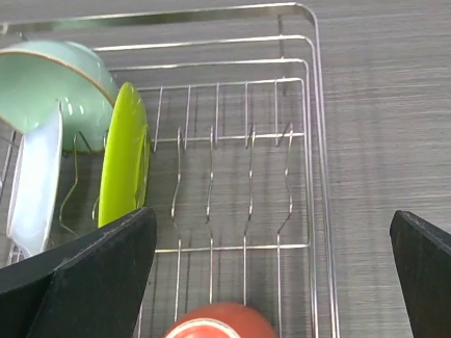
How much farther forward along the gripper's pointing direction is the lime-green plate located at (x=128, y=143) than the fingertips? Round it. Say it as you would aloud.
Five inches
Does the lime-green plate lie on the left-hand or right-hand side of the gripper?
Left
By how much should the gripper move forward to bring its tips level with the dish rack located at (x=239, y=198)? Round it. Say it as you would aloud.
Six inches
